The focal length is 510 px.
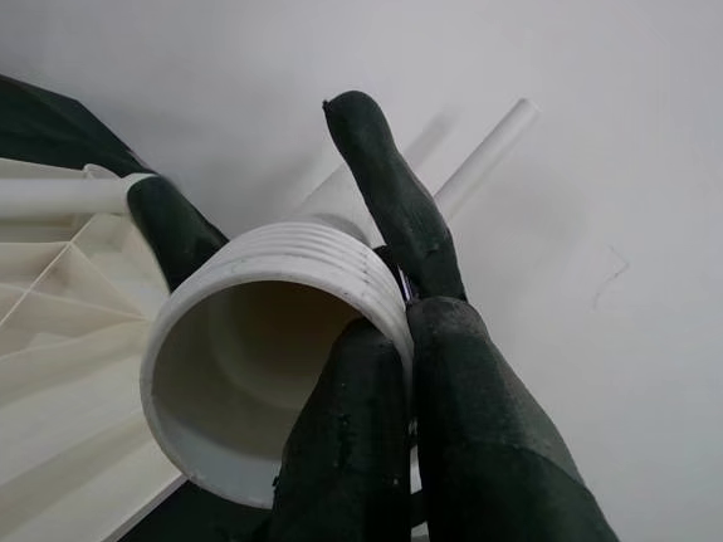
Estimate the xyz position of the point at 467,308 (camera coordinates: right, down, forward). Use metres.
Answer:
(0.019, 0.007, 0.090)

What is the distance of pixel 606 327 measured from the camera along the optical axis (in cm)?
69.9

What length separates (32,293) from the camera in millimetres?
321

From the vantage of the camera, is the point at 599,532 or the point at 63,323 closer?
the point at 599,532

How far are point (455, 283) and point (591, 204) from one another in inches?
24.14

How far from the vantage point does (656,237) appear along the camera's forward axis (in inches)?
26.40

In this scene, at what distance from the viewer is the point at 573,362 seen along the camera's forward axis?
2.334 ft

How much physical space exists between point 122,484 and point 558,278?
592 mm

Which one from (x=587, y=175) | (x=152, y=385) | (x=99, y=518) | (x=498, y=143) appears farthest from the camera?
(x=587, y=175)

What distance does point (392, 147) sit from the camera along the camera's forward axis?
0.152 meters

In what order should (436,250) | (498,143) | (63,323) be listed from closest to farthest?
1. (436,250)
2. (63,323)
3. (498,143)

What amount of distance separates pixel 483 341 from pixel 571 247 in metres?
0.667

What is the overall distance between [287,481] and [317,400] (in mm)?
10

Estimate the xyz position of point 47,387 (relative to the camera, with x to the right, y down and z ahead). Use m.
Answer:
(-0.176, 0.066, 0.289)

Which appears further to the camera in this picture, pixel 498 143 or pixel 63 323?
pixel 498 143

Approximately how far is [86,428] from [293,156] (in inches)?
20.75

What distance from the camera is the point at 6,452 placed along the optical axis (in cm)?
24.5

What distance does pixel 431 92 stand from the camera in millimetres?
694

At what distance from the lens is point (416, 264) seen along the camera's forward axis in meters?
0.138

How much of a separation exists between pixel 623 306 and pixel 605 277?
0.156 ft

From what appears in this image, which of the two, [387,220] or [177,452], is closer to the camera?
[177,452]

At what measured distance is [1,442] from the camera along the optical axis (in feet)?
0.811

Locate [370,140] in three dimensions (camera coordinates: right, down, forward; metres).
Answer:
(0.003, -0.038, 0.149)
